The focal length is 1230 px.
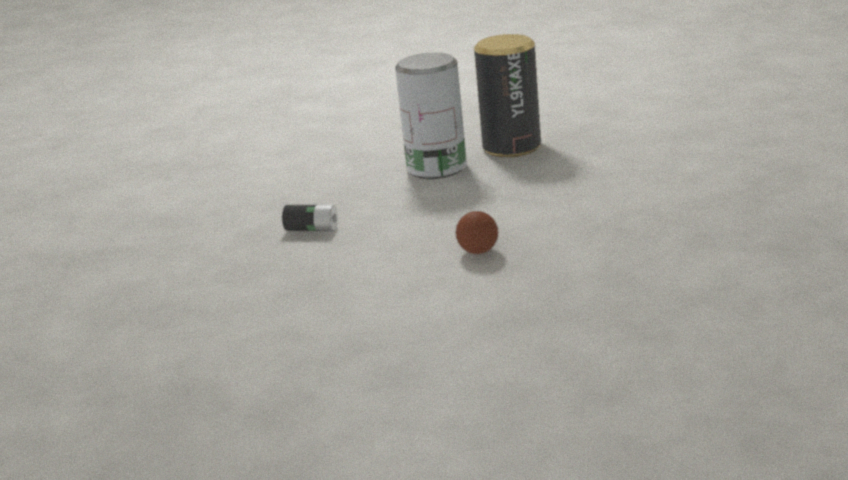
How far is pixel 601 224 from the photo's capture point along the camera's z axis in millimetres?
1158

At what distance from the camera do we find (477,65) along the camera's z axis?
131.1 centimetres

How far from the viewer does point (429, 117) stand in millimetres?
1270

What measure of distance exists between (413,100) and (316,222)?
0.173 m

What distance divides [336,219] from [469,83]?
17.69 inches

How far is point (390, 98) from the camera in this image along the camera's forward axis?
156.7 cm

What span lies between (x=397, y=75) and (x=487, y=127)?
4.86 inches

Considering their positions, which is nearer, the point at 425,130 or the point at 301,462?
the point at 301,462

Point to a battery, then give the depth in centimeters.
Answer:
(309, 217), 119.6 centimeters

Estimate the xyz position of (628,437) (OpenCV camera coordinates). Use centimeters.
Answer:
(14.0, 13.5, 84.1)

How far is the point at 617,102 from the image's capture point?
146.6 cm

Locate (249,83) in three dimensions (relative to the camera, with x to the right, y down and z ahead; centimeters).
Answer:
(-24.0, -21.6, 169.0)

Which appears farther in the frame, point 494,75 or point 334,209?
point 494,75

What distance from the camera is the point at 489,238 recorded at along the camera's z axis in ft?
3.629

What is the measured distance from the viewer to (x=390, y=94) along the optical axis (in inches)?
62.29

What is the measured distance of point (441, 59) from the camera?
4.185ft

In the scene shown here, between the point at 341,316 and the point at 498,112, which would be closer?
the point at 341,316

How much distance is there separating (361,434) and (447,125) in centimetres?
48.2
